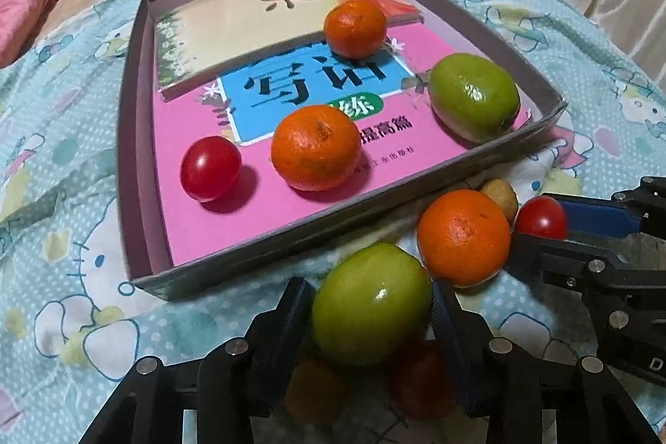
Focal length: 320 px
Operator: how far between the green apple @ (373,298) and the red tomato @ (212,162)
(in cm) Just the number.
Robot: 8.4
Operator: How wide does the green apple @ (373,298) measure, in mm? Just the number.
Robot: 47
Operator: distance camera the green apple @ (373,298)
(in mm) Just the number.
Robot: 100
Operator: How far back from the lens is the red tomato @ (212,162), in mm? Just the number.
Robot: 118
